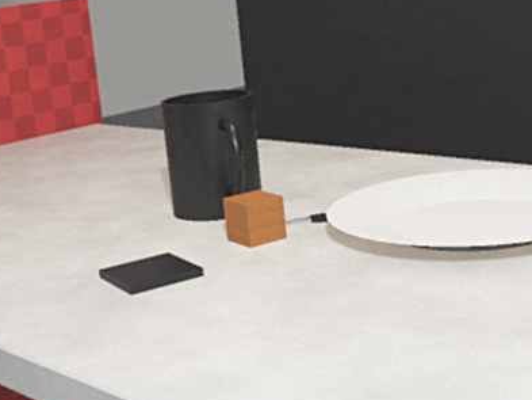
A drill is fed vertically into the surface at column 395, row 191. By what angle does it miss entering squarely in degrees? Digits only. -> 16
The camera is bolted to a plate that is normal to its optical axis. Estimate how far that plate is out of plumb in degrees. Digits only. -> 13
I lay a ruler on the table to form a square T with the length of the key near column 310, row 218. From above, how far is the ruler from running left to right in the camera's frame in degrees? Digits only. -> 83
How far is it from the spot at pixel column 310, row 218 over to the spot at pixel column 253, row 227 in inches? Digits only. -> 3
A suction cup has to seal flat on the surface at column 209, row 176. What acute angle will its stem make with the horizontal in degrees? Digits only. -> 0
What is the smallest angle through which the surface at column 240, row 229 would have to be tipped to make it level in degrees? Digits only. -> 90
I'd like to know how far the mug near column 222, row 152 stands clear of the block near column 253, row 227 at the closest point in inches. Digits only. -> 1
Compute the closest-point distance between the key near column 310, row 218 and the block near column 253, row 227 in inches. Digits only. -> 1
